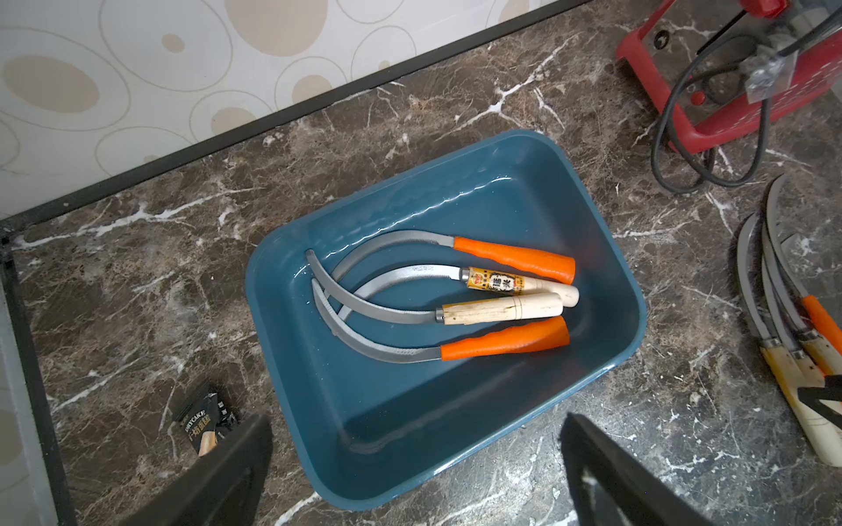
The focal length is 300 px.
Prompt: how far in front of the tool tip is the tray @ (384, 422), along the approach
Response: 0.147 m

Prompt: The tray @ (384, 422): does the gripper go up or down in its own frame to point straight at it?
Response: Down

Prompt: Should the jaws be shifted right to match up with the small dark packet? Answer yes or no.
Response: No

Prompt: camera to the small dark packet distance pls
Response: 0.292 m

